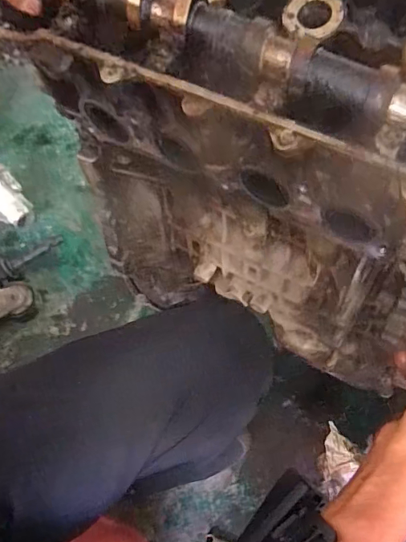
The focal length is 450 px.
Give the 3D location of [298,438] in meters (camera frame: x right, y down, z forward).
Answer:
(0.152, 0.268, 0.661)

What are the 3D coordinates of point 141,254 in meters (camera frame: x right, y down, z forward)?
(-0.082, -0.010, 0.673)

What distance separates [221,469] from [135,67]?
0.539 m

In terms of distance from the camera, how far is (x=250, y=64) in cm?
33.5

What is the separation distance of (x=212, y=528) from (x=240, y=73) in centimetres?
59.1

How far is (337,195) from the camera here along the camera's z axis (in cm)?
35.7

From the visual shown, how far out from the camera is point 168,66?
14.61 inches

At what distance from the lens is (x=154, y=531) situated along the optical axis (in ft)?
2.073

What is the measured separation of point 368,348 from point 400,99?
34.5 centimetres

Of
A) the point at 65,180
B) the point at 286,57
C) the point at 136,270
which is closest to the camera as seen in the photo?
the point at 286,57

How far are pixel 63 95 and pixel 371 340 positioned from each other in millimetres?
420

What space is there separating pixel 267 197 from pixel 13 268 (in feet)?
2.128

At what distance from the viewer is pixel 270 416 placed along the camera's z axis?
0.692 meters

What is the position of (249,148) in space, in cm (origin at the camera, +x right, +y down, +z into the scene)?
(4.0, -8.9, 39.0)

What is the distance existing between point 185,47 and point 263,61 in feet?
0.193

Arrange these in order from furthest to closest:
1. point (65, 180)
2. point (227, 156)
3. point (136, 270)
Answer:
point (65, 180) > point (136, 270) > point (227, 156)

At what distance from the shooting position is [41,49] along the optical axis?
16.11 inches

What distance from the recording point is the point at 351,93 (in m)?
0.309

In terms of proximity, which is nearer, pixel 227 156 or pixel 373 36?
pixel 373 36

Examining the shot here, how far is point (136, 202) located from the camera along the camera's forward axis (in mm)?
625

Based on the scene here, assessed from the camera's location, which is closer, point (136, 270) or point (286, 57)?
point (286, 57)

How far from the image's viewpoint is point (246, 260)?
59.1 centimetres

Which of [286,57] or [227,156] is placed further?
[227,156]
